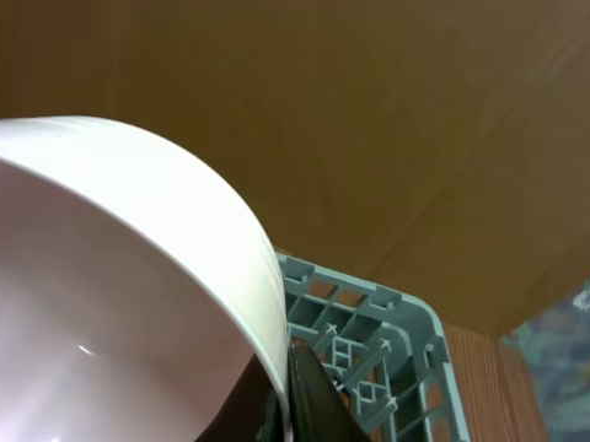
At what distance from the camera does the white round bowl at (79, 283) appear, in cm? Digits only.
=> 13.4
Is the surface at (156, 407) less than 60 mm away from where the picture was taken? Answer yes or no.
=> No
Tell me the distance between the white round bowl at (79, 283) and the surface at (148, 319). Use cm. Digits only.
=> 2.7
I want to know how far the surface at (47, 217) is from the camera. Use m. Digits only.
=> 0.119
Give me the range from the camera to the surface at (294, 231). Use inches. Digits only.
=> 20.2
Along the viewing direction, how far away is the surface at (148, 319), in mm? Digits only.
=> 140
